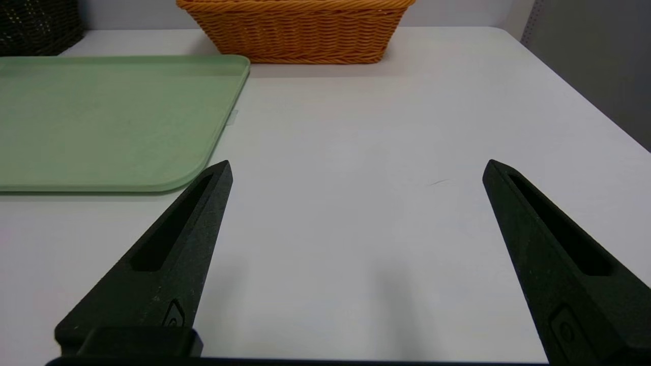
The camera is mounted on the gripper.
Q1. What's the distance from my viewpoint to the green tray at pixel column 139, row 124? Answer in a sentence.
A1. I'd estimate 33.5 cm.

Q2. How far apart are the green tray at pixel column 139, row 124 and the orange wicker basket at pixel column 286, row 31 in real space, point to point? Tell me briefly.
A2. Straight line: 20.4 cm.

